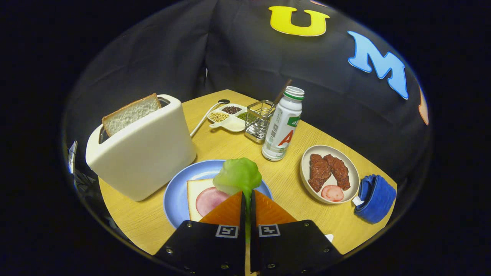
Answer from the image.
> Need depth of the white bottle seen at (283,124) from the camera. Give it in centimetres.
Approximately 24.0 centimetres
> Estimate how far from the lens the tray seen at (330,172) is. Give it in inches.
Approximately 10.0 inches
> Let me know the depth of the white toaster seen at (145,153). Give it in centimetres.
Approximately 14.6 centimetres
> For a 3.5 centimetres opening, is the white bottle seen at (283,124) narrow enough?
Nope
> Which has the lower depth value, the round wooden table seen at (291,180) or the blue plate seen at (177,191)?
The blue plate
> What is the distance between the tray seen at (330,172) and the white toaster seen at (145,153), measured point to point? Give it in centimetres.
Approximately 39.7 centimetres
